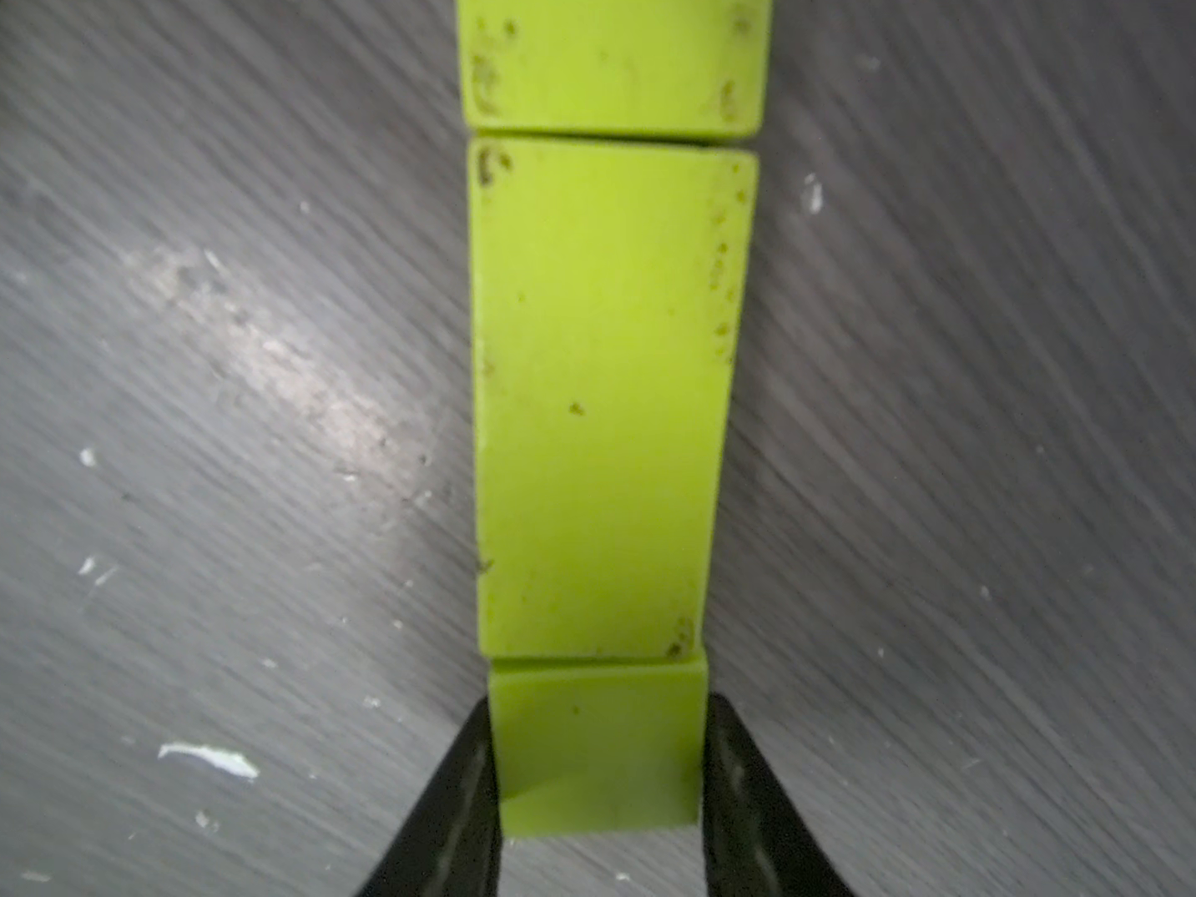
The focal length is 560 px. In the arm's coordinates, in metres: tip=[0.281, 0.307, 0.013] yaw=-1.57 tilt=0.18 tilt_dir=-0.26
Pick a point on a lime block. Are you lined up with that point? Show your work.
Lime block: pixel (595, 770)
Going straight down, the gripper lands at: (620, 719)
Error right in the image ≈ -0.004 m
Error up in the image ≈ 0.006 m, after correcting for the viewing angle (in raw pixels, the point is below the landing spot)
Image right, in the arm's axes = (cos(yaw), sin(yaw)) = (cos(-1.57), sin(-1.57)) = (0.001, -1.000)
Image up, in the arm's axes = (-sin(yaw), cos(yaw)) = (1.000, 0.001)
Move = error right × image right + error up × image up = -0.004 × (0.001, -1.000) + 0.006 × (1.000, 0.001) = (0.006, 0.004) m
Target = tip + move = (0.281, 0.307) + (0.006, 0.004) = (0.287, 0.311) m
Distance to move = √(0.006² + 0.004²) = 0.007 m
Lined up (within 0.02 m)? 0.007 < 0.02, so yes
